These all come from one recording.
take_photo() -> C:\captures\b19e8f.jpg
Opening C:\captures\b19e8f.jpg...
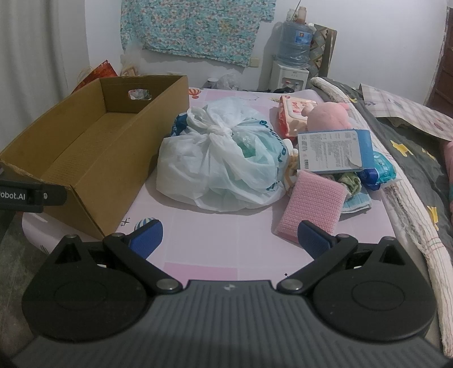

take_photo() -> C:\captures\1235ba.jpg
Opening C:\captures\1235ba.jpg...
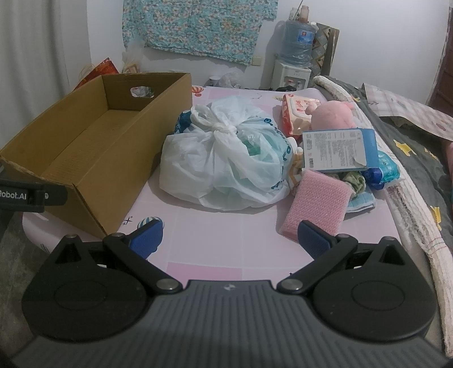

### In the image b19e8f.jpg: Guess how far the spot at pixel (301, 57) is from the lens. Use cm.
146.5

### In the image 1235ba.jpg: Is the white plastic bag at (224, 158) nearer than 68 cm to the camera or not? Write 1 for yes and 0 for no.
1

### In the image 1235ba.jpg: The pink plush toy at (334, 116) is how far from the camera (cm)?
36.1

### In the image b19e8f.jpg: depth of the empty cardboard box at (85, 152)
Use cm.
42.1

